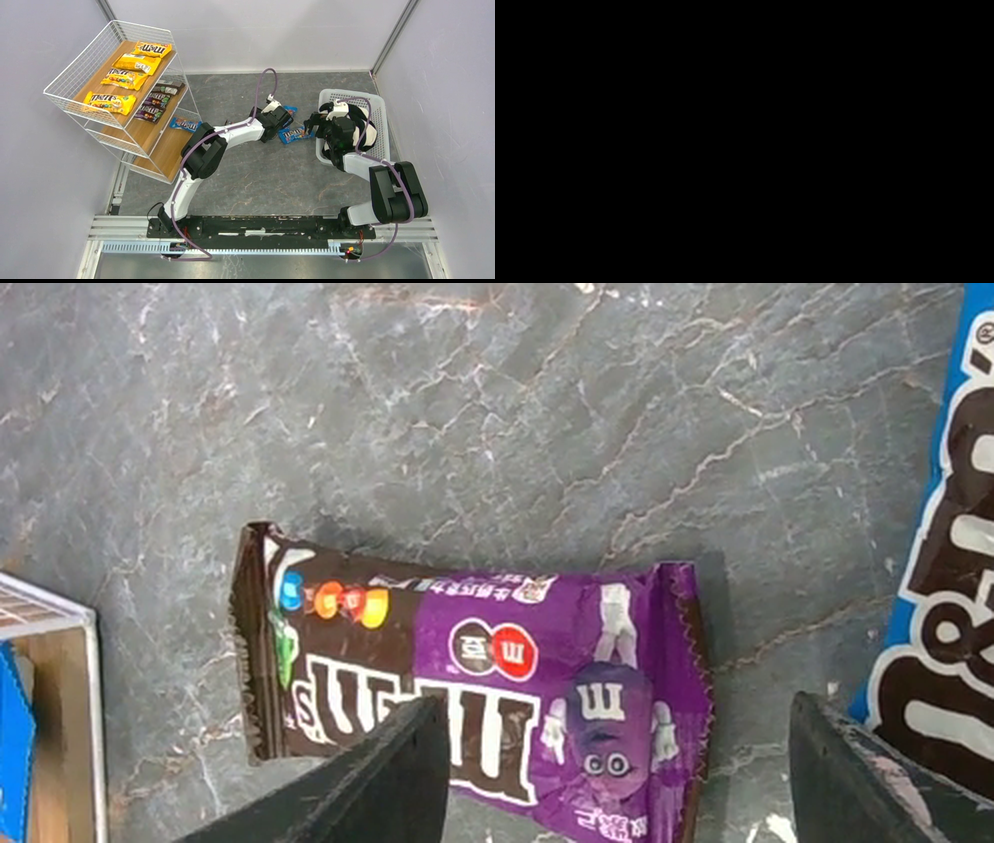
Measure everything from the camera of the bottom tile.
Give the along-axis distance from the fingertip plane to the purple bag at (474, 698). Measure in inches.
0.7 inches

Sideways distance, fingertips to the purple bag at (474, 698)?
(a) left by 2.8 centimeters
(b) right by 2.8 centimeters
(a) left by 2.8 centimeters

